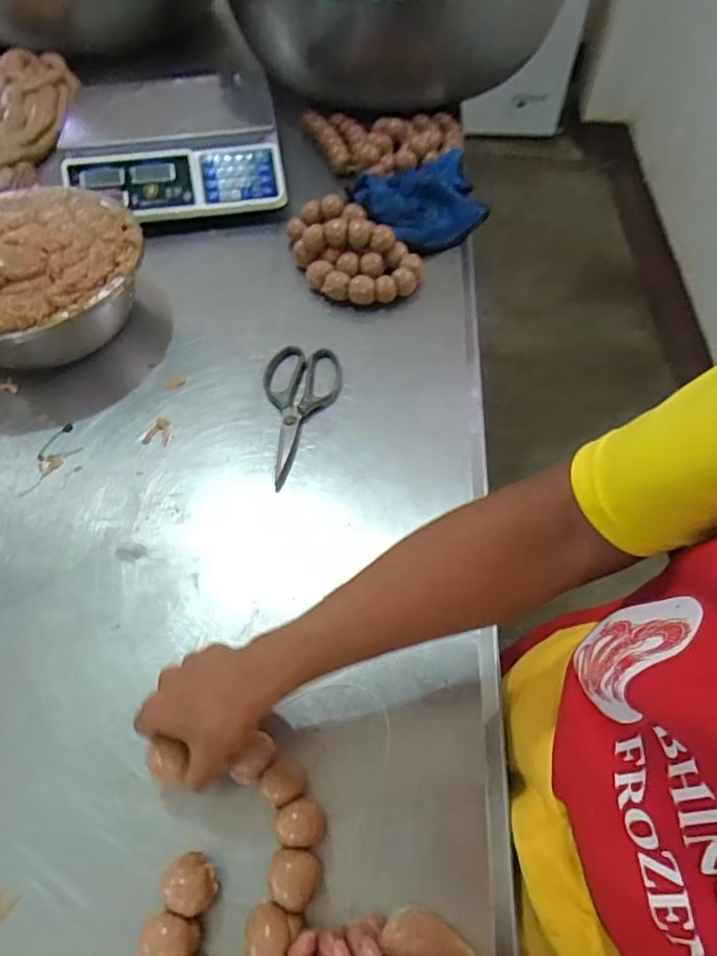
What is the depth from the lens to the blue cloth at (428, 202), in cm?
87.4
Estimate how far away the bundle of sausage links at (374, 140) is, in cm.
94.2
